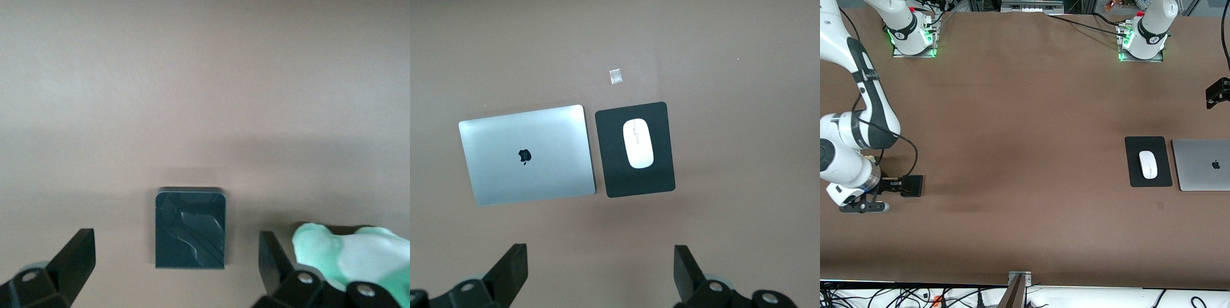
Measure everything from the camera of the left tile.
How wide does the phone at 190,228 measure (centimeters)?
Looks like 7.2 centimeters.
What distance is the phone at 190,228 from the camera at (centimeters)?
About 29.1 centimeters.
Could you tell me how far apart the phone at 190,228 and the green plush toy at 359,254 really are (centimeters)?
About 15.5 centimeters, straight-line.
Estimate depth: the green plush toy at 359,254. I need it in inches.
Roughly 9.0 inches from the viewpoint.
